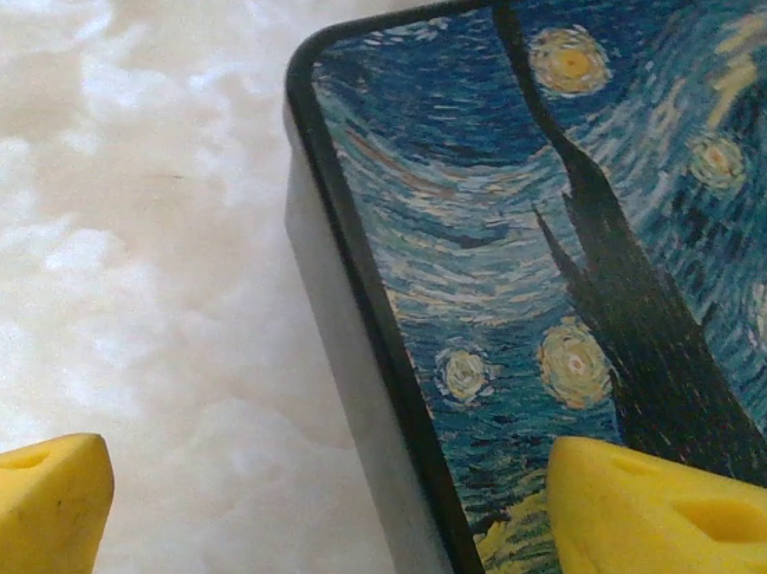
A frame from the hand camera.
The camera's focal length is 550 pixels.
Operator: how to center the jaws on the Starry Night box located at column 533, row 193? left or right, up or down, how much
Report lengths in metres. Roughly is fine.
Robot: right by 0.04 / up by 0.04
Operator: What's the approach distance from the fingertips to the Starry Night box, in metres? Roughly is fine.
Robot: 0.03
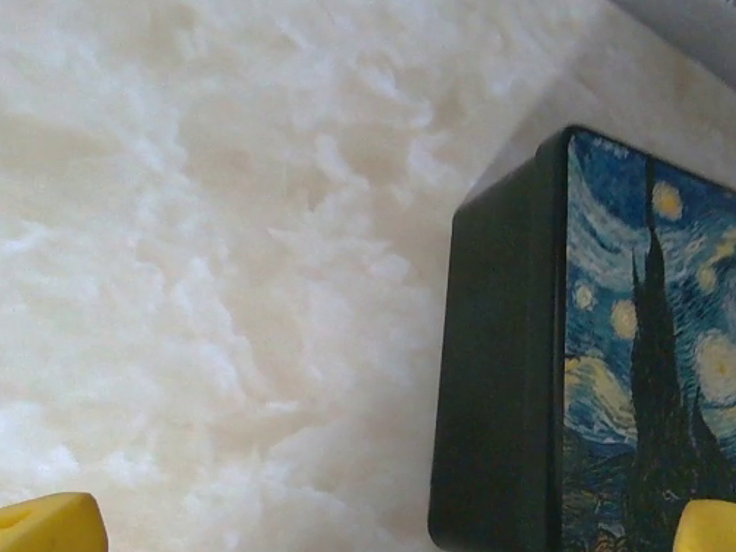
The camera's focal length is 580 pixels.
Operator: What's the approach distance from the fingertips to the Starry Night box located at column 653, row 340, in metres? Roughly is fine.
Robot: 0.13
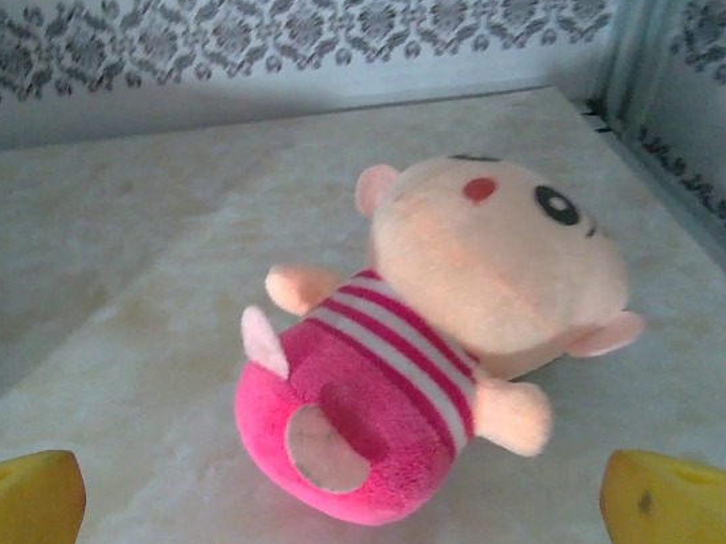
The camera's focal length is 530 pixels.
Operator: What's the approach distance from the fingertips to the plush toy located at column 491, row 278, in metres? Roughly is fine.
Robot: 0.11
